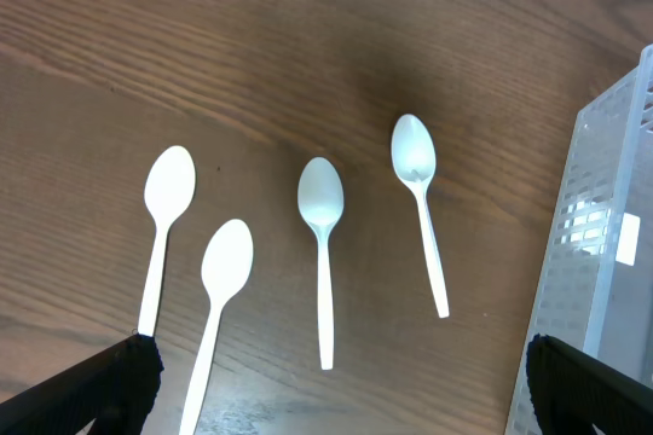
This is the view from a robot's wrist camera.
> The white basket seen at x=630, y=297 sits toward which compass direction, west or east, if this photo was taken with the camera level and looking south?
west
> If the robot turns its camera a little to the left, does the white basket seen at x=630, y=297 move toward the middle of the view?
no
